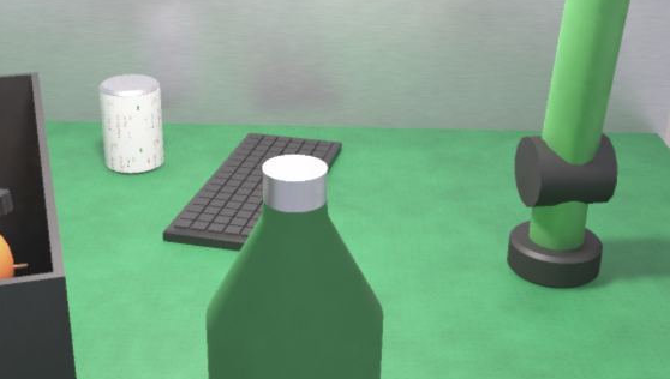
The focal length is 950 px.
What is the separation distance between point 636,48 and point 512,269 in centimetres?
47.8

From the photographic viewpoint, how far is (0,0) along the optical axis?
1.276m

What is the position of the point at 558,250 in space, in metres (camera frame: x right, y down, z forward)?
(0.223, 0.060, 0.953)

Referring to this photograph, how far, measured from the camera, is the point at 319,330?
0.436m

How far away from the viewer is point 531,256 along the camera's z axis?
3.108ft

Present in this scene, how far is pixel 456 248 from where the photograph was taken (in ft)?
3.360

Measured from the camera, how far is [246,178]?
114.7 cm

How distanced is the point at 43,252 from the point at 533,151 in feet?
1.589

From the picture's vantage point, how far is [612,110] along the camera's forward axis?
4.373 feet

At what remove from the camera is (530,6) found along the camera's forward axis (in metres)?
1.272

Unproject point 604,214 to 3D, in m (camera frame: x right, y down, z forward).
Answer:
(0.312, 0.028, 1.108)

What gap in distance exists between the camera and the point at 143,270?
96.9cm

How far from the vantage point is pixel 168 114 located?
52.87 inches

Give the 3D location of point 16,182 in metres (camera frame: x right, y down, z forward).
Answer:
(-0.298, -0.006, 0.880)
